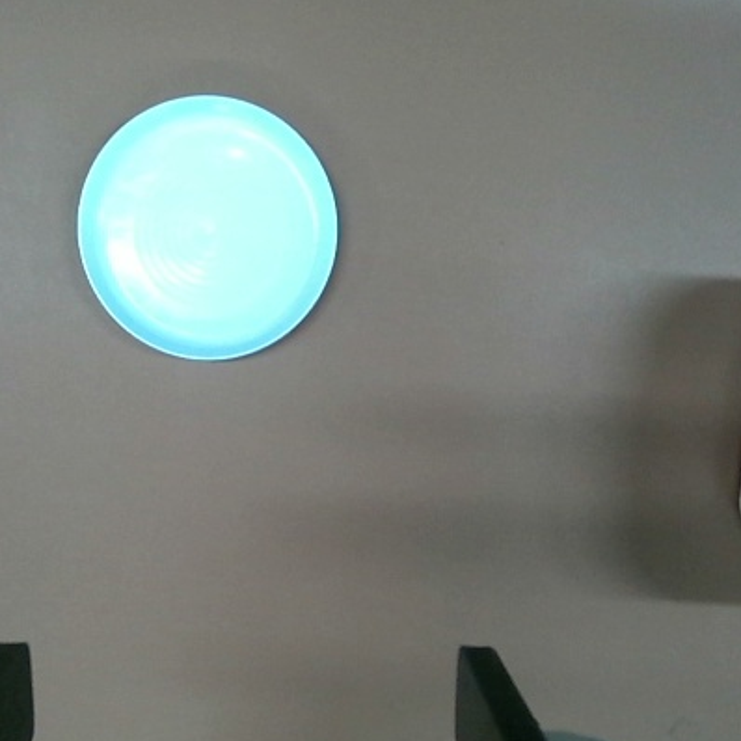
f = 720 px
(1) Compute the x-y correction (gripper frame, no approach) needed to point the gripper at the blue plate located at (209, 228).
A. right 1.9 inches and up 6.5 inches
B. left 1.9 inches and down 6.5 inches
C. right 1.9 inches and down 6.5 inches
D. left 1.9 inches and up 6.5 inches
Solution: D. left 1.9 inches and up 6.5 inches
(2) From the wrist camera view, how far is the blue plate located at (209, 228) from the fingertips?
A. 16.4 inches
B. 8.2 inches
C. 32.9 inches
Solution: A. 16.4 inches
